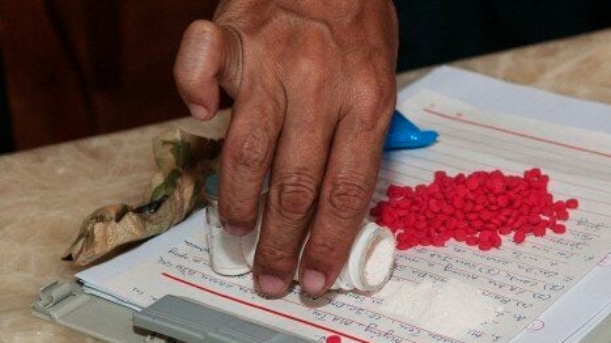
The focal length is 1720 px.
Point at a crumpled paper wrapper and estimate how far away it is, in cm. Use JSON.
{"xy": [160, 198], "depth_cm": 86.1}
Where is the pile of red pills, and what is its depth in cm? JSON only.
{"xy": [472, 208], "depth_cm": 85.2}
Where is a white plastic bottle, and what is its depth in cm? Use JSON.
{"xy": [352, 274], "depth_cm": 77.9}
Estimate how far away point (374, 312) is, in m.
0.78
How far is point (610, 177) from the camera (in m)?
0.89
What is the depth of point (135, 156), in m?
0.93
